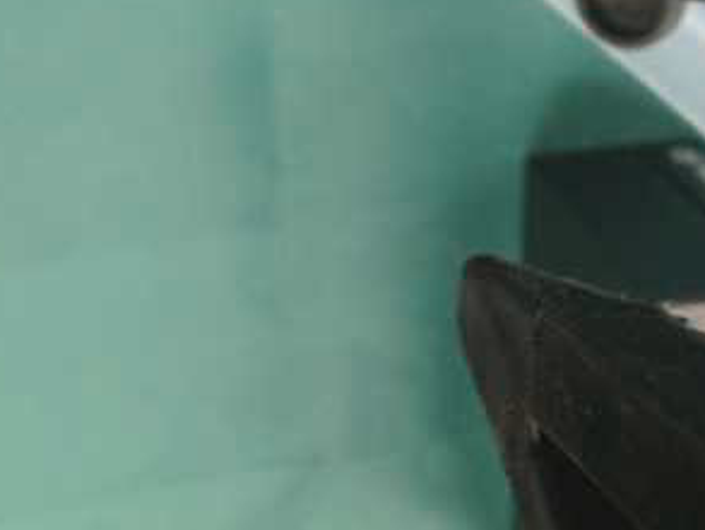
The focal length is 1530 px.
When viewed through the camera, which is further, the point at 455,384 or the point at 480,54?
the point at 455,384

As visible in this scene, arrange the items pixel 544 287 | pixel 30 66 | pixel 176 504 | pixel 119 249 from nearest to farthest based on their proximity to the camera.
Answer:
pixel 544 287
pixel 30 66
pixel 119 249
pixel 176 504

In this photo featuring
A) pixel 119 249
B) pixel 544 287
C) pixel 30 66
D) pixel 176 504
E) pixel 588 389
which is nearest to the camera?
pixel 588 389

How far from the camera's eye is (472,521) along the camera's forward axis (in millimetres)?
474

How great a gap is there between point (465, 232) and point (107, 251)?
100 mm

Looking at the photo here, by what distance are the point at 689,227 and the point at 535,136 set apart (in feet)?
0.18

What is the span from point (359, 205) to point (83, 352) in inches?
3.34

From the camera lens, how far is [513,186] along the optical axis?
42.6 centimetres

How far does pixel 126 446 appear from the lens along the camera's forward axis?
0.43m

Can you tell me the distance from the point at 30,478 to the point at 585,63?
19.0 centimetres

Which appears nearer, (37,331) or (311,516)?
(37,331)

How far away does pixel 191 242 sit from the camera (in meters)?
0.41

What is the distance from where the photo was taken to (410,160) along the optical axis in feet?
1.36

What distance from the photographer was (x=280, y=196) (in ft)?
1.34

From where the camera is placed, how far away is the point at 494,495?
1.549 feet

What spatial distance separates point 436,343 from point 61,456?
11.1cm

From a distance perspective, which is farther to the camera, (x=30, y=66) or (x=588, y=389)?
(x=30, y=66)

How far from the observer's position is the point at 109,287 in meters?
0.41

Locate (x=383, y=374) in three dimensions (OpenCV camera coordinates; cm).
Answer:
(0.9, 3.1, 44.2)

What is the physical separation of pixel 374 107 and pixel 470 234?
49 millimetres

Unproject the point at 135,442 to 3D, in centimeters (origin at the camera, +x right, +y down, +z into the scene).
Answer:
(-6.1, 5.0, 42.9)

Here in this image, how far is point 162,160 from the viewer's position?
394mm

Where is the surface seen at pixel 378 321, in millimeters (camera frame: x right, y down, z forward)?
(7, 16, 434)
